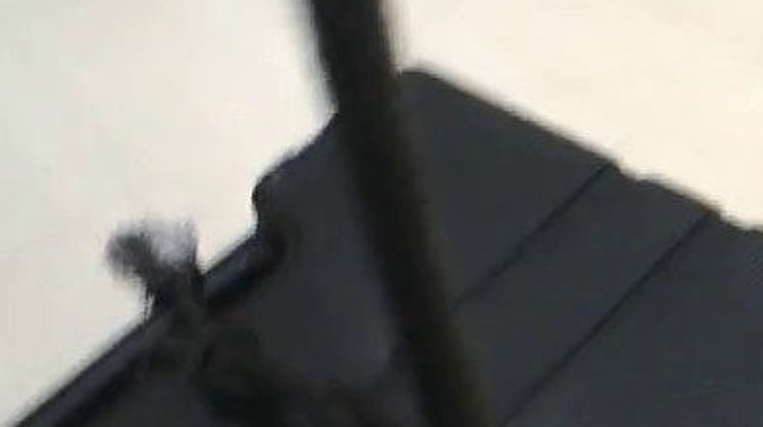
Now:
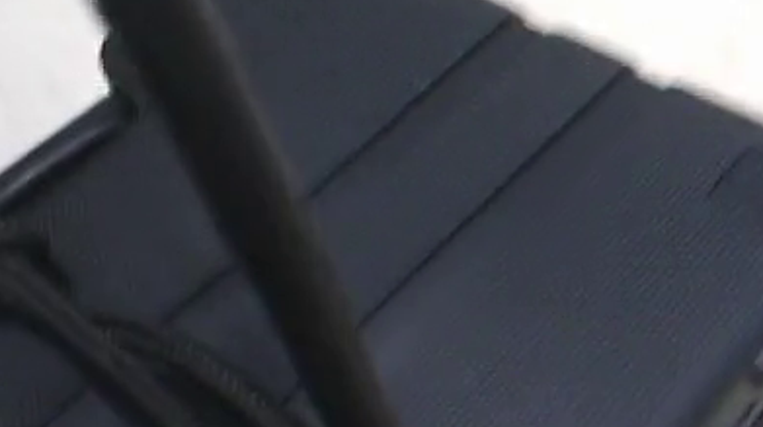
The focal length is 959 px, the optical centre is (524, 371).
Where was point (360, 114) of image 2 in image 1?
[479, 254]
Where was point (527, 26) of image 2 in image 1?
[623, 173]
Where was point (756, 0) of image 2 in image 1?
out of view
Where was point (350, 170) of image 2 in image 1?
[473, 305]
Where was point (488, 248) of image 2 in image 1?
[596, 376]
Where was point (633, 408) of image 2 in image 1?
out of view
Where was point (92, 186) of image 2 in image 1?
[255, 321]
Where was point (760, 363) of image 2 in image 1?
out of view
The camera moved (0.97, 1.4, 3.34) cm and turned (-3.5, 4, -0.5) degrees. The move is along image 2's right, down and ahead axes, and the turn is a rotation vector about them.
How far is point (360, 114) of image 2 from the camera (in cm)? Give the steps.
Same point in image 1: (479, 254)
Lens distortion: small
Without the rotation = (479, 254) rotated by (3.5, -4, 0.5) degrees = (412, 192)
Parallax in y = 192 − 114 = 78 px
Pixels from centre = 192 − 371 = -179 px
Depth = (focal length × move down − pixels from centre × move ahead) ÷ parallax = (959 × 1.4 − (-179) × 3.34) ÷ 78 = (1342.6 − (-597.86)) ÷ 78 = 1940.46 ÷ 78 = 24.9 cm
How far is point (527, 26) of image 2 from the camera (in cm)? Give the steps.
Same point in image 1: (623, 173)
Lens distortion: small
Without the rotation = (623, 173) rotated by (3.5, -4, 0.5) degrees = (559, 113)
Parallax in y = 113 − 26 = 87 px
Pixels from centre = 113 − 371 = -258 px
Depth = (focal length × move down − pixels from centre × move ahead) ÷ parallax = (959 × 1.4 − (-258) × 3.34) ÷ 87 = (1342.6 − (-861.72)) ÷ 87 = 2204.32 ÷ 87 = 25.3 cm
